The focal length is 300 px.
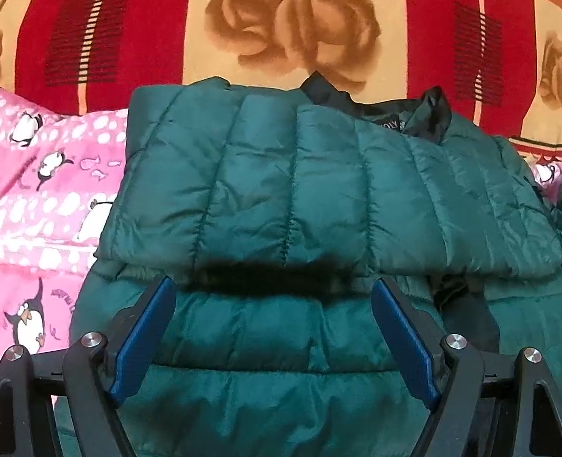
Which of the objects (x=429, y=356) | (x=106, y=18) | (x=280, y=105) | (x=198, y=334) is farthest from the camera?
(x=106, y=18)

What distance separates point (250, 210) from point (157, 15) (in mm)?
286

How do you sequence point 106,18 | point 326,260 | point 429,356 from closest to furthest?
point 429,356, point 326,260, point 106,18

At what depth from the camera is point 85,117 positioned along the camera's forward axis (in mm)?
261

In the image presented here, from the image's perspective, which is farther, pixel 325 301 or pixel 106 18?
pixel 106 18

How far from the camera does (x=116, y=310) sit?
130 millimetres

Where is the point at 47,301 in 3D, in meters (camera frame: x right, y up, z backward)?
(-0.150, -0.051, -0.145)

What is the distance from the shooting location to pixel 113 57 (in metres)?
0.269

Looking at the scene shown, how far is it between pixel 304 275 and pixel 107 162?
20.8 cm

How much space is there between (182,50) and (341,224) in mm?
268

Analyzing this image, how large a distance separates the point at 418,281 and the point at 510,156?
268mm

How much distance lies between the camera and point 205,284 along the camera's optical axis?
5.86 inches

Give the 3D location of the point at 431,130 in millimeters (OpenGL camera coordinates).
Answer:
(169, 106, -288)

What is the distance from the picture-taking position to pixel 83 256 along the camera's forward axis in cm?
16.9

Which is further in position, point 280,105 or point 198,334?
point 280,105

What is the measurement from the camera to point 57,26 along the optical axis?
24.0 centimetres

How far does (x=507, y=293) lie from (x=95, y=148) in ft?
1.260

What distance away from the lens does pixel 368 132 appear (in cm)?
22.8

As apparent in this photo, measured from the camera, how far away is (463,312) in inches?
6.29

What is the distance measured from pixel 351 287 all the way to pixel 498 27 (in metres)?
0.443

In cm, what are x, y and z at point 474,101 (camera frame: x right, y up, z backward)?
(26.8, 16.7, -31.6)

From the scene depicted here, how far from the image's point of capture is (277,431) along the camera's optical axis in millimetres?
109

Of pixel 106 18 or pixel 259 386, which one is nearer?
pixel 259 386
